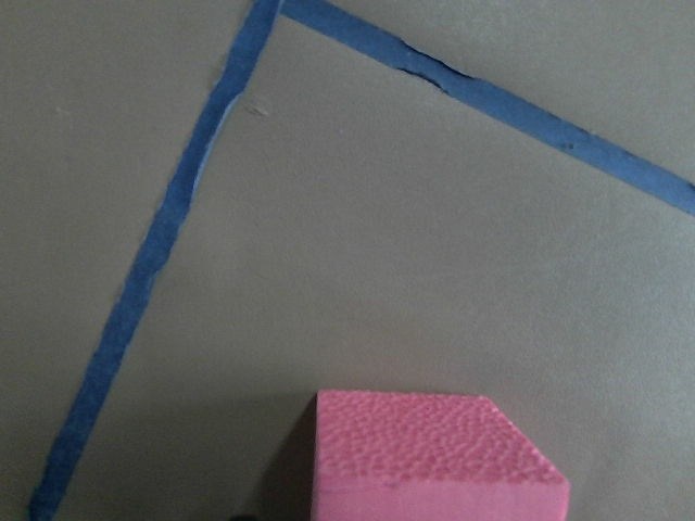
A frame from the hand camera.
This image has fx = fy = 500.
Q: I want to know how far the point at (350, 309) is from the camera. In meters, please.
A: 0.176
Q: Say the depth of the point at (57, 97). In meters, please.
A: 0.164
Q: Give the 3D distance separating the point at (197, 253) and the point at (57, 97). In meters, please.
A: 0.068
